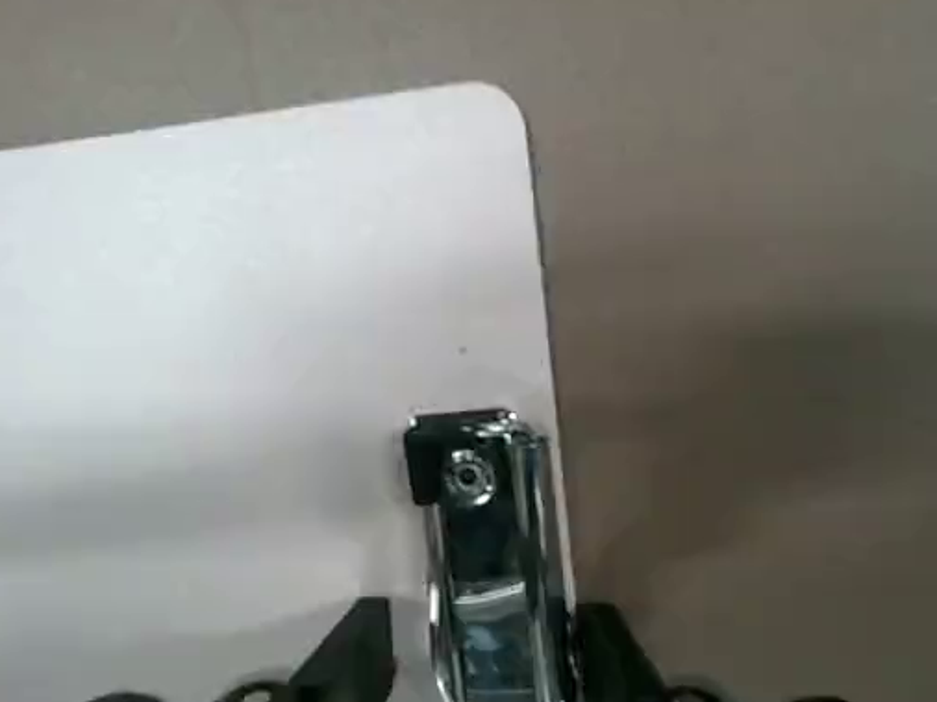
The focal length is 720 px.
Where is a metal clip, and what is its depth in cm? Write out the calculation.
Pixel: (478, 467)
Opposite edges: (431, 633), (566, 615)
Size in the image = √((566 − 431)² + (633 − 615)²) = 136 px
Real size ≈ 2.7 cm
Distance = focal length × real size / size in the image = 720 × 2.7 / 136 = 14.3 cm
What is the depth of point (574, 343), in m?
0.14
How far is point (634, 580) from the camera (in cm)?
14.9
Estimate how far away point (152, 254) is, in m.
0.14
